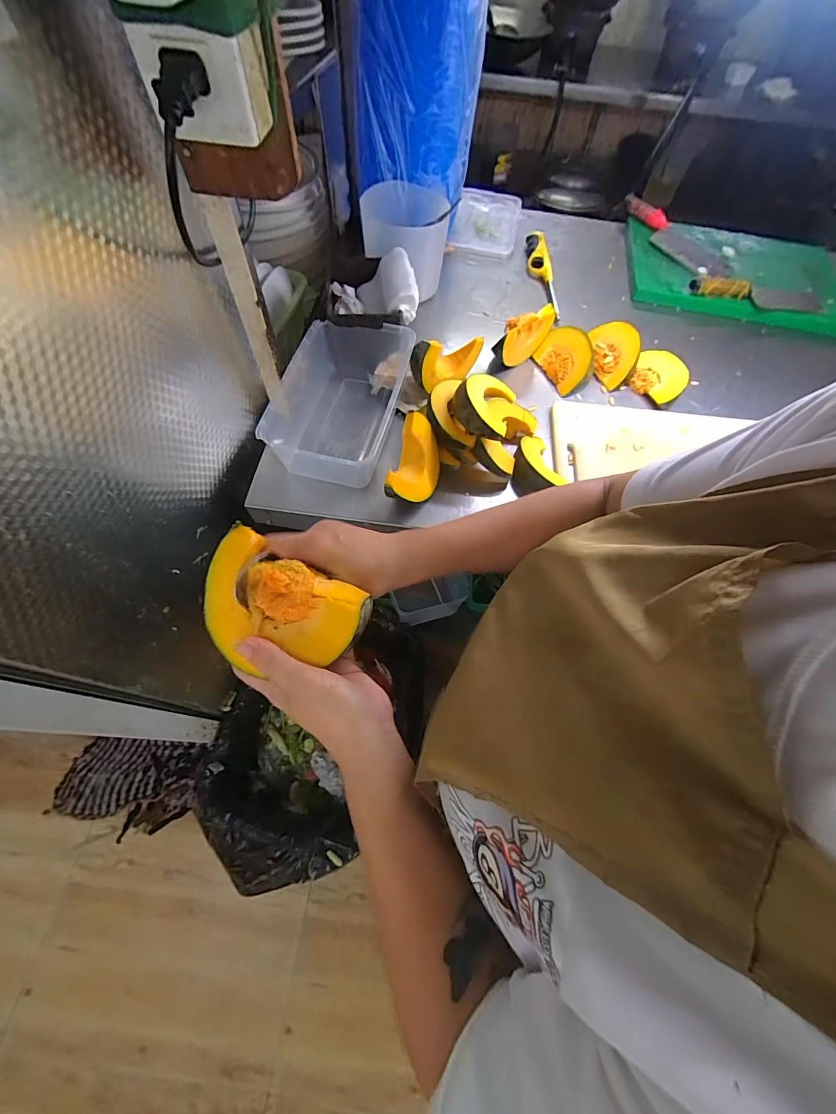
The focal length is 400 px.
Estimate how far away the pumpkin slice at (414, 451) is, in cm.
53.9
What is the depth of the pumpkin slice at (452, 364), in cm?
61.9
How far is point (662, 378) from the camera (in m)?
0.68
